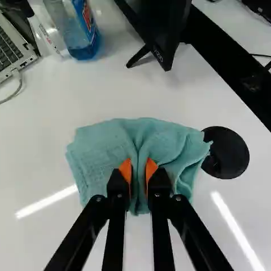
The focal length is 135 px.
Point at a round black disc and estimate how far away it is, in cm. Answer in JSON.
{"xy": [227, 158], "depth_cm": 21.6}
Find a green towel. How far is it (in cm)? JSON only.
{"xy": [101, 151], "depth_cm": 20.4}
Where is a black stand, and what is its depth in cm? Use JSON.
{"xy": [139, 55], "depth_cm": 26.8}
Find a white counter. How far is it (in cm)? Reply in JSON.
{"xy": [36, 141], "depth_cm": 24.1}
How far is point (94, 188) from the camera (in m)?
0.19
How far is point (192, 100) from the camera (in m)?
0.25
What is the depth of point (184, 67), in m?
0.28
